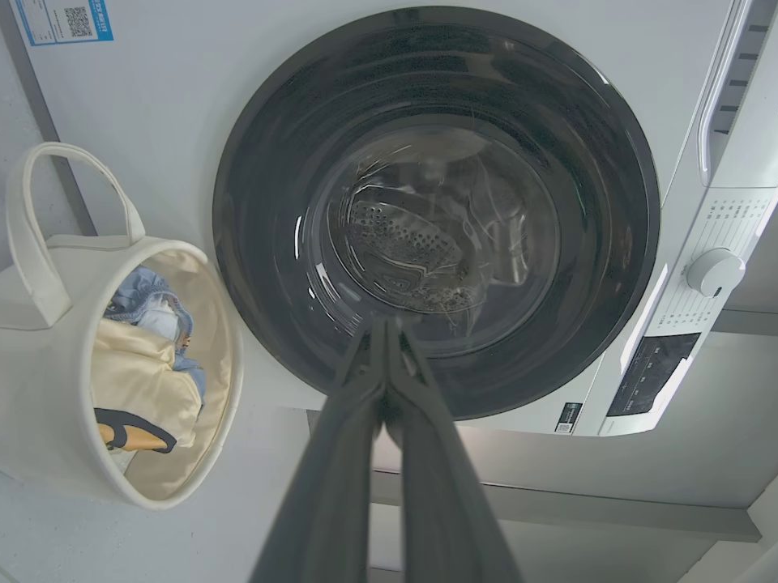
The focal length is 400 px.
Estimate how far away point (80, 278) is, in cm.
33.2
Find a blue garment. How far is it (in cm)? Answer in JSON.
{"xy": [143, 290], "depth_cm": 43.4}
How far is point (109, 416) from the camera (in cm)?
35.3
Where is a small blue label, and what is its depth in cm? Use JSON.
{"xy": [61, 23], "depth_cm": 38.4}
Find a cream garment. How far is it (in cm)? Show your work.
Location: (143, 393)
Edges: (134, 450), (155, 333)
Apparent span = √((155 - 134)² + (450 - 333)²) = 119 px
True span ≈ 12.2 cm
Depth = focal length × true span / apparent span = 400 × 12.2 / 119 = 41.0 cm
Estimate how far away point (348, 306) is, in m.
0.55
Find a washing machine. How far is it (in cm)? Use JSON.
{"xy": [493, 168], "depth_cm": 43.3}
